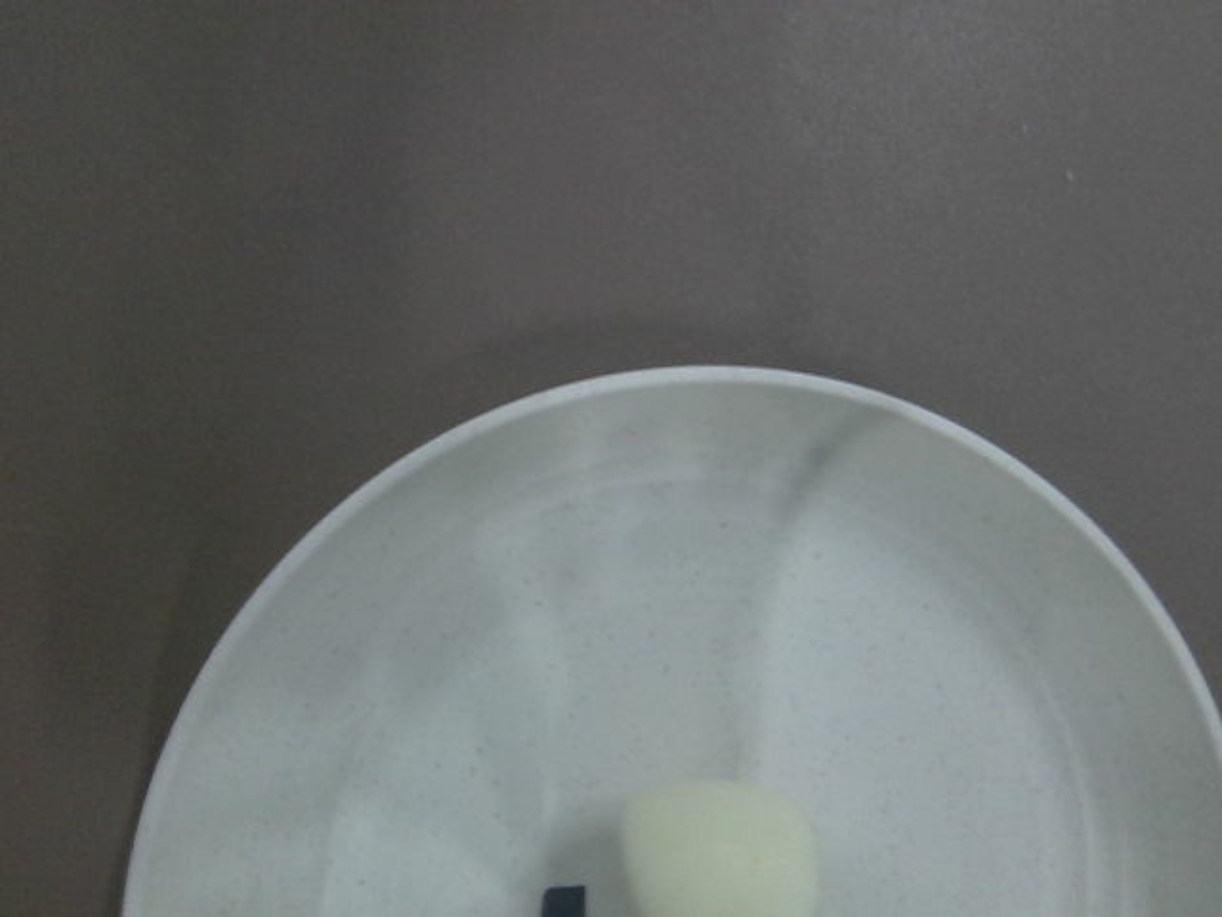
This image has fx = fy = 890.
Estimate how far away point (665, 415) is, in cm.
16.1
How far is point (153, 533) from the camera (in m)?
0.173
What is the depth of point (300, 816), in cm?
16.3
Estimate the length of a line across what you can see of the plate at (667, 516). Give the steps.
Actual size: about 17.0 cm
Opposite edges: (220, 642), (1182, 642)
Apparent size = 1182 - 220 = 962 px
